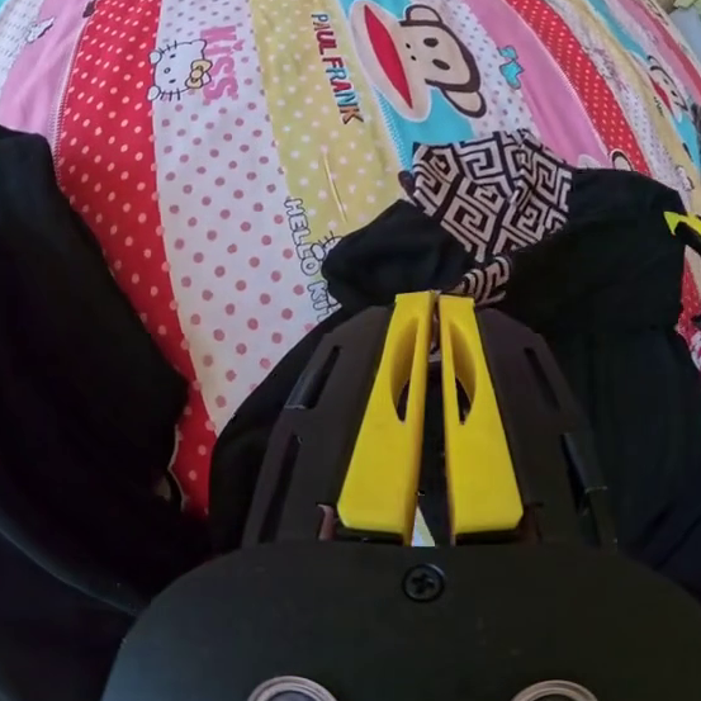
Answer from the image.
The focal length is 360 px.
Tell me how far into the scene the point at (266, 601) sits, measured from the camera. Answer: approximately 2.0 in
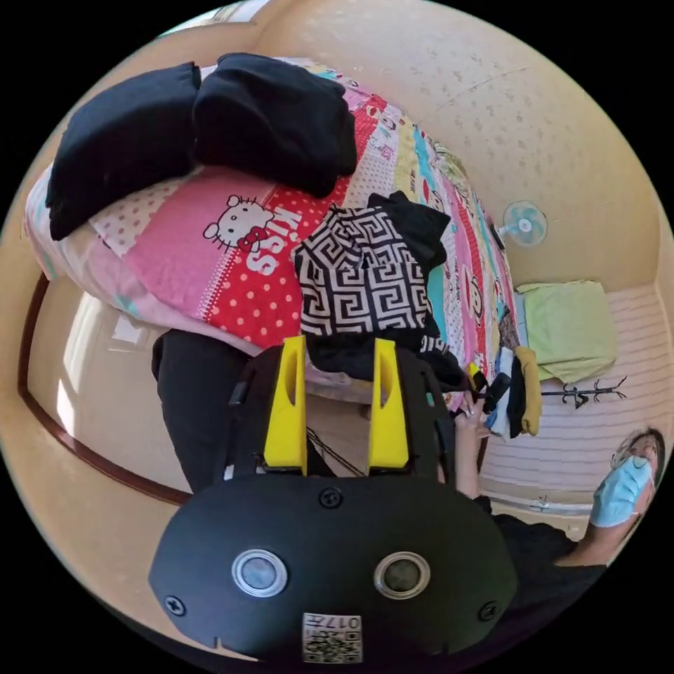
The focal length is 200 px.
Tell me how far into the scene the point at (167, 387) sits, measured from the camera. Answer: approximately 7.9 in
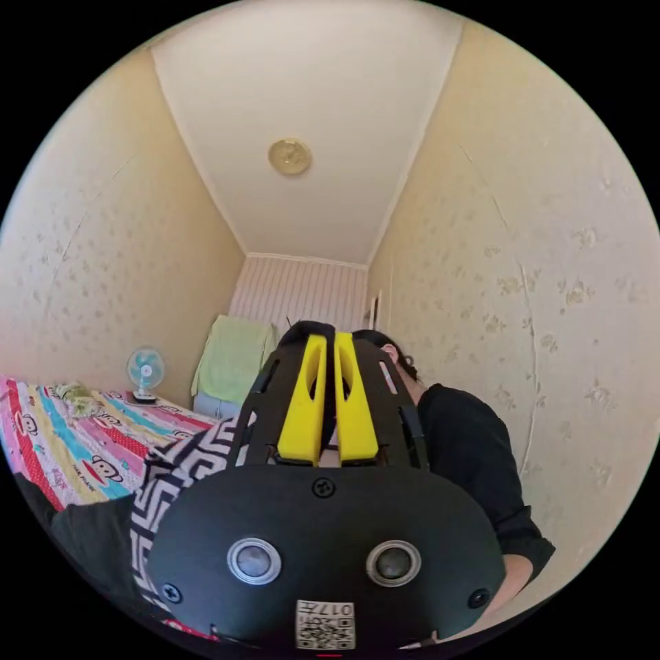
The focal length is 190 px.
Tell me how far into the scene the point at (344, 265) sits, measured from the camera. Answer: approximately 142.7 in
